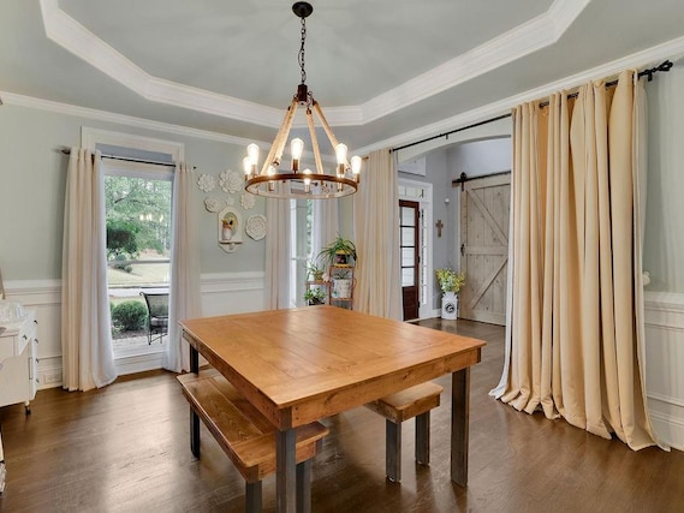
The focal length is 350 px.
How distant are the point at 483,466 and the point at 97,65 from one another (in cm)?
368

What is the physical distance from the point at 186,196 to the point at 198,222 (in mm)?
325

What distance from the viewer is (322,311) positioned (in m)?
2.74

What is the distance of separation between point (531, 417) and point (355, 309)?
86.5 inches

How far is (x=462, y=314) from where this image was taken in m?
6.25

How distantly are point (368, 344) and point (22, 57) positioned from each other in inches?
116

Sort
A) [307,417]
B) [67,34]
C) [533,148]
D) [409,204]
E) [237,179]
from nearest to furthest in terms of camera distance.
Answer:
[307,417], [67,34], [533,148], [237,179], [409,204]

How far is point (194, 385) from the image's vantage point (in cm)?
203

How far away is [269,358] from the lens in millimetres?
1600

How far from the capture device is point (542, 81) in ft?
8.97

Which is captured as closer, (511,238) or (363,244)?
(511,238)

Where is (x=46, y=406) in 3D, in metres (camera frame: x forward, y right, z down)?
(2.77, -2.36, 1.20)

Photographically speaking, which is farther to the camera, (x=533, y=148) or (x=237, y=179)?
(x=237, y=179)

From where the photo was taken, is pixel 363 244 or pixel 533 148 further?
pixel 363 244

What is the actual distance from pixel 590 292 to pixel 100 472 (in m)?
3.25

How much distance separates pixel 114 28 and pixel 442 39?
86.5 inches

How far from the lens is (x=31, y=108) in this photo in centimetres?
299

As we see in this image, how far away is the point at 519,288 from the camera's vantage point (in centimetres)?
285

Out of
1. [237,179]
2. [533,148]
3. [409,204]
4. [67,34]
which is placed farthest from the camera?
[409,204]

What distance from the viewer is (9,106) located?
2.89 meters

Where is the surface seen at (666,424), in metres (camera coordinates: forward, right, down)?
(2.33, 2.10, 1.09)

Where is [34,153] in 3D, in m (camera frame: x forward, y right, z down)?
(3.02, -2.68, -0.90)

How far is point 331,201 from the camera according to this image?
181 inches
